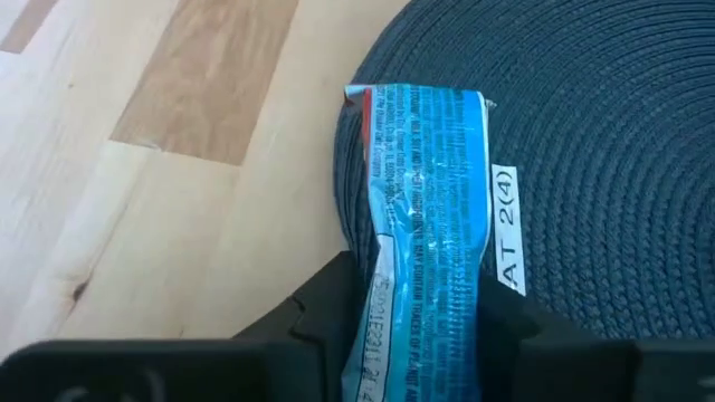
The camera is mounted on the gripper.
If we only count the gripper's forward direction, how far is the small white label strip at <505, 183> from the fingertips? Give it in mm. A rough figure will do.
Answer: ~21 millimeters
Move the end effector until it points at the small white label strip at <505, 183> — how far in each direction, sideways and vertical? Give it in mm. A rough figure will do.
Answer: Right by 40 millimeters, up by 19 millimeters
